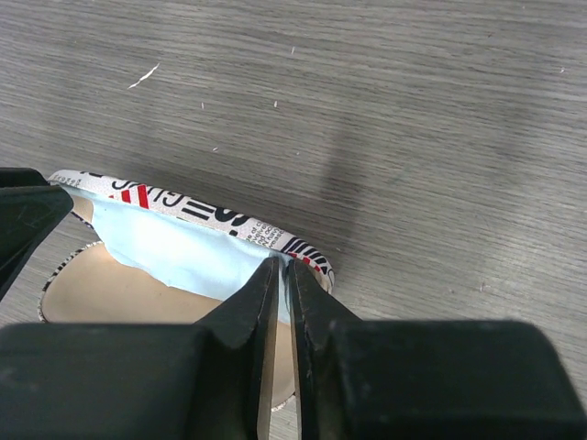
quick q: the spot at (554,225) under 30cm from the cam? True or false? true
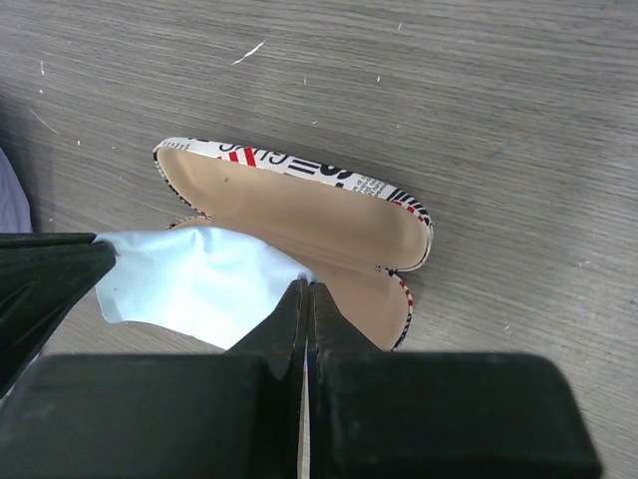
quick q: the spot at (240,89) under 60cm from the cam? True or false? true
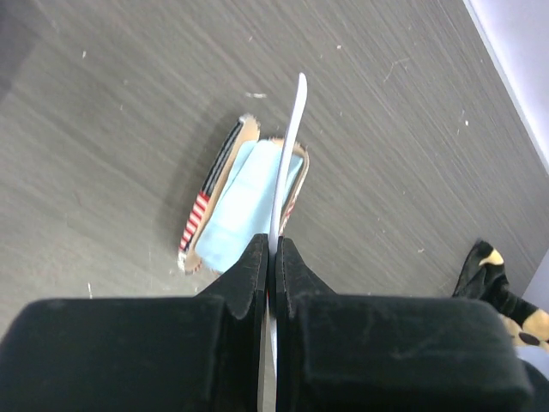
quick q: the spot at (302,267) under 20cm from the cam? True or false? true
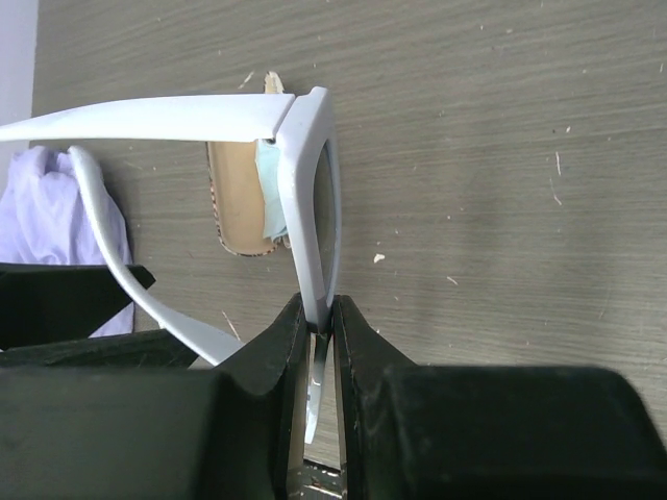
quick q: the spot at (233,325) under 20cm from the cam? True or false? false
